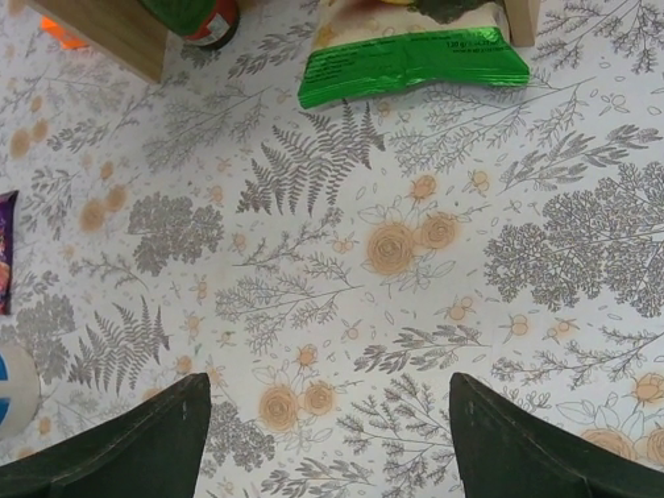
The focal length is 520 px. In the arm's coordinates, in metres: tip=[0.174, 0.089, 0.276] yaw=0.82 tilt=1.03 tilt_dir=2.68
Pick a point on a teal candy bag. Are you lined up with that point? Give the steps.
Teal candy bag: at (377, 48)
Spot straight below the gripper: (488, 376)
Error right in the picture ≈ -0.061 m
Error up in the picture ≈ 0.240 m
Picture right, in the arm's axes = (cos(yaw), sin(yaw)) = (cos(0.82), sin(0.82)) = (0.682, 0.731)
Picture up, in the arm's axes = (-sin(yaw), cos(yaw)) = (-0.731, 0.682)
Move = error right × picture right + error up × picture up = -0.061 × (0.682, 0.731) + 0.240 × (-0.731, 0.682) = (-0.217, 0.119) m
New position = tip + move = (0.174, 0.089) + (-0.217, 0.119) = (-0.043, 0.208) m
Distance to move = √((-0.217)² + 0.119²) = 0.247 m
Lined up (within 0.02 m)? 0.247 ≥ 0.02, so no
